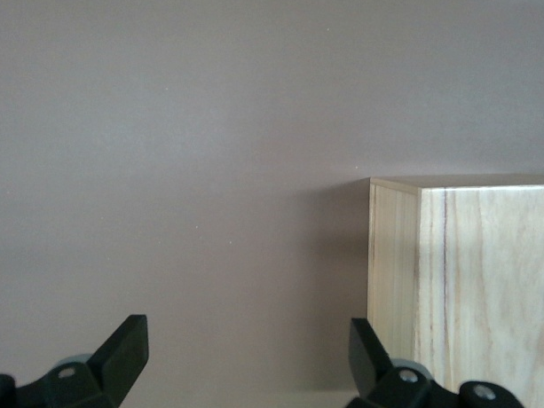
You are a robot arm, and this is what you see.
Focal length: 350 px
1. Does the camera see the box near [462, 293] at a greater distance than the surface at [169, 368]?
Nope.
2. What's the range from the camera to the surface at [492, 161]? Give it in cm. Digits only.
60.4
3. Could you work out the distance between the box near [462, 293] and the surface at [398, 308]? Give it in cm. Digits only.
9.7
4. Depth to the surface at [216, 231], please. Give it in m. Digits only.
0.620
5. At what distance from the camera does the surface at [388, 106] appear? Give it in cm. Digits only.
59.3
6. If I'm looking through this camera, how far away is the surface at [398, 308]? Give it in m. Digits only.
0.483
